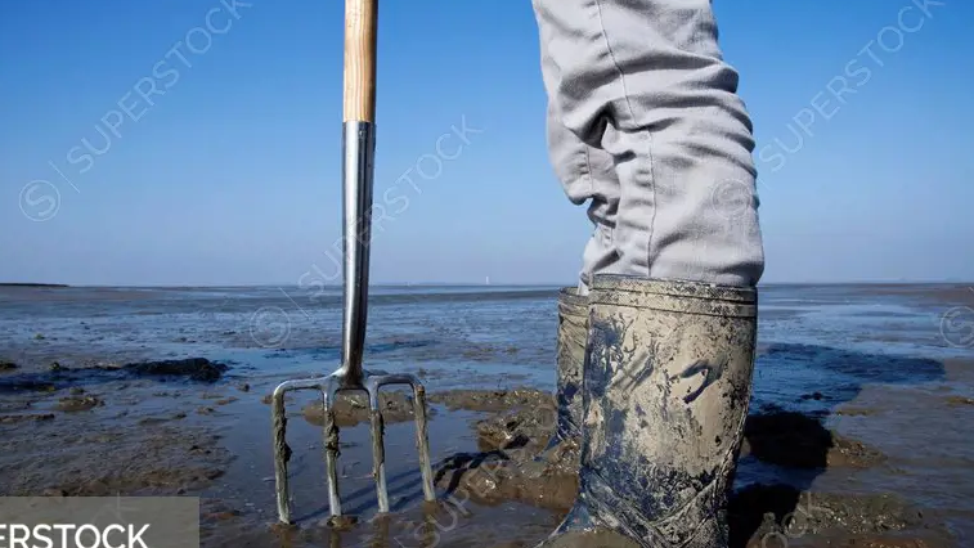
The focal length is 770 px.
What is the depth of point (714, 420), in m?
0.724
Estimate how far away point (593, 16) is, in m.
0.793
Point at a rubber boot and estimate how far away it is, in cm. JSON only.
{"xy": [663, 413], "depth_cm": 72.3}
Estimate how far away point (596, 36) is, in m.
0.791
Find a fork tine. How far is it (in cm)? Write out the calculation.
Location: (331, 452)
Opposite edges: (327, 387), (335, 517)
Size in pixels = √((335 − 327)² + (517 − 387)²) = 130 px
Physical size ≈ 16.9 cm
Depth = focal length × physical size ÷ size in pixels = 770 × 16.9 ÷ 130 = 100.1 cm
